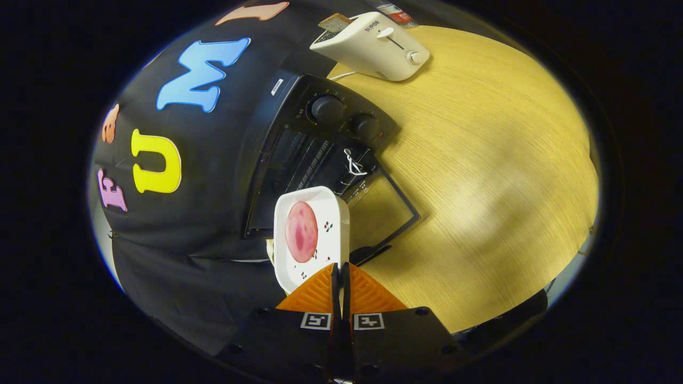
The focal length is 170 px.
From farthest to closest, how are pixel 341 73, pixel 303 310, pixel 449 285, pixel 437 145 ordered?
1. pixel 341 73
2. pixel 437 145
3. pixel 449 285
4. pixel 303 310

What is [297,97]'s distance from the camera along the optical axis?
0.490 feet

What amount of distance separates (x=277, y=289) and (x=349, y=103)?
94.5 centimetres

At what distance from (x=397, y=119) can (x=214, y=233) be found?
3.044 ft

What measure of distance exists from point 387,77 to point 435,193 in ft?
0.857

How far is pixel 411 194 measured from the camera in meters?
0.242

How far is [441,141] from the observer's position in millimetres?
213

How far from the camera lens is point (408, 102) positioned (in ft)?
0.844

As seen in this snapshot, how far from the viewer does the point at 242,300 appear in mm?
564

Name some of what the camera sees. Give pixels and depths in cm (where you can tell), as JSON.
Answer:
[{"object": "black toaster oven", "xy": [299, 128], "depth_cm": 18.1}, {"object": "white pop-up toaster", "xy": [373, 45]}, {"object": "white square plate", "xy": [332, 218]}, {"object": "wooden table", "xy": [480, 176], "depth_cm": 16.3}]

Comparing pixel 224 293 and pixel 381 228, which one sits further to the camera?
pixel 224 293

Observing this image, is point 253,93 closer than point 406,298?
No

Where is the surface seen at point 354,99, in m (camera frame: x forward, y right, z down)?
(0.177, 0.009, -0.131)

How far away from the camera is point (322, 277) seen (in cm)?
11.5

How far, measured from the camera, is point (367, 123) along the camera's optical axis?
0.648 feet

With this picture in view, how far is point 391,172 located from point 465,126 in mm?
150

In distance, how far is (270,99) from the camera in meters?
0.197

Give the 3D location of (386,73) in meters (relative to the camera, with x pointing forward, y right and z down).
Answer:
(0.227, 0.073, -0.252)
